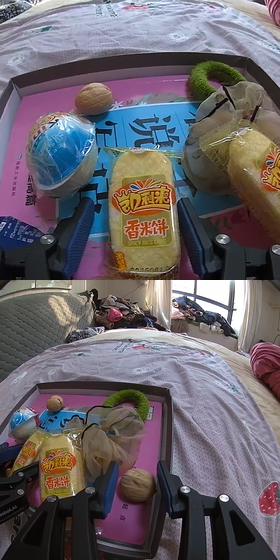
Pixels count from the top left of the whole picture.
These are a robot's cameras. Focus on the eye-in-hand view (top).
The span of the tan walnut at (93, 100) from edge to edge is 4cm.
Looking through the camera, the blue foil sachet at (14, 234) is about 10cm away.
A straight line from the blue foil sachet at (14, 234) to the tan walnut at (93, 100) would be 12cm long.
Of the tan walnut at (93, 100) and the blue-and-white wrapped ball at (61, 156), the shallower in depth is the blue-and-white wrapped ball.
